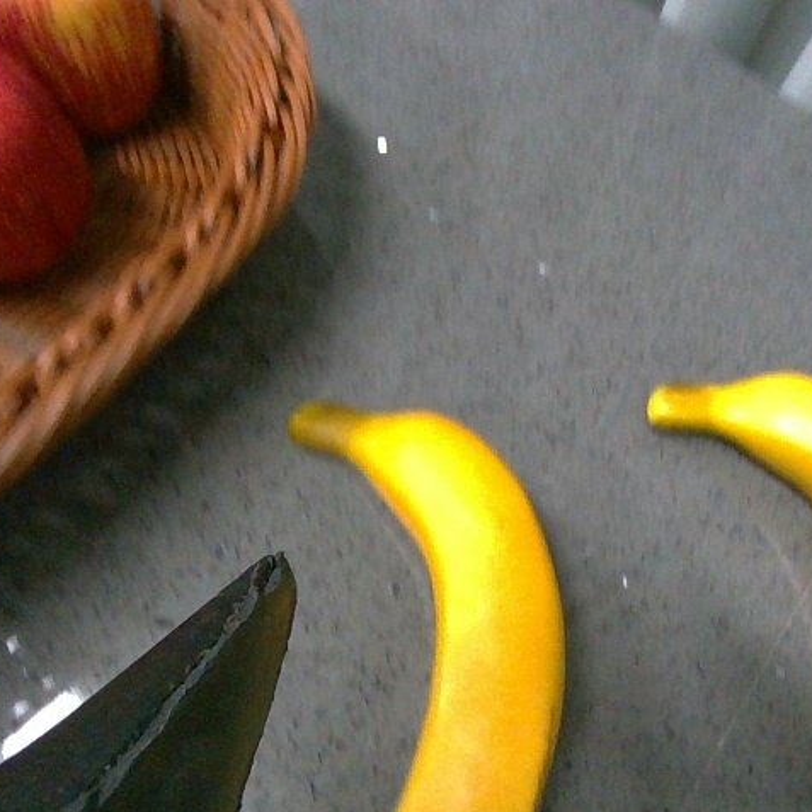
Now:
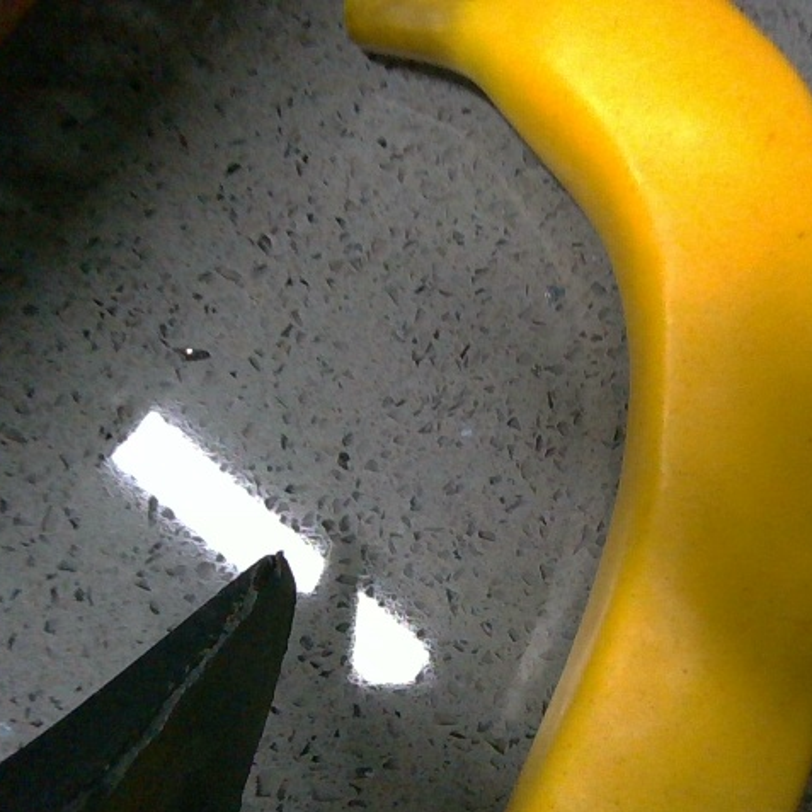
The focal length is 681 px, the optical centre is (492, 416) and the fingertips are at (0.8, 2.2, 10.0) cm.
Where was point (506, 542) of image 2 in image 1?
[353, 751]
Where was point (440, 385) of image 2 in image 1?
[319, 645]
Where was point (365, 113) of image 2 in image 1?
[289, 476]
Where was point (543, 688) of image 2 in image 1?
out of view
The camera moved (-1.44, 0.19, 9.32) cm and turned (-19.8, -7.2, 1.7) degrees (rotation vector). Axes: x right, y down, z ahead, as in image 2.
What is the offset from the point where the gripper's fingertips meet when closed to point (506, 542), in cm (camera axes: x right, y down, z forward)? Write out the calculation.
In image 1: (353, 751)
Lens distortion: too large to triangulate
Depth ≈ 12.4 cm
Right of the camera = (x − centre x) × depth ÷ focal length = (506 − 492) × 12.4 ÷ 681 = 0.3 cm
Down from the camera = (y − centre y) × depth ÷ focal length = (542 − 416) × 12.4 ÷ 681 = 2.3 cm
Offset = (right, down, depth) − fingertips = (0.3, 2.3, 12.4) − (0.8, 2.2, 10.0) = (-0.5, 0.1, 2.4) cm
If I closed now, would that point be between the fingertips? no
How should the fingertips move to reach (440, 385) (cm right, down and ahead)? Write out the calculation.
In image 1: (319, 645)
Lens distortion: small
Corrected for the turn = (319, 645) rotated by (19.8, 7.2, -1.7) degrees = (418, 402)
Disparity in x = 418 − 440 = -22 px
Pixels from centre = 418 − 492 = -74 px
Depth = (focal length × move right − pixels from centre × move ahead) ÷ disparity = (681 × (-1.44) − (-74) × 9.32) ÷ (-22) = (-980.64 − (-689.68)) ÷ (-22) = -290.96 ÷ (-22) = 13.2 cm
Right of the camera = (x − centre x) × depth ÷ focal length = (440 − 492) × 13.2 ÷ 681 = -1.0 cm
Down from the camera = (y − centre y) × depth ÷ focal length = (385 − 416) × 13.2 ÷ 681 = -0.6 cm
Offset = (right, down, depth) − fingertips = (-1.0, -0.6, 13.2) − (0.8, 2.2, 10.0) = (-1.8, -2.8, 3.2) cm
If I closed now, would that point be between the fingertips? no
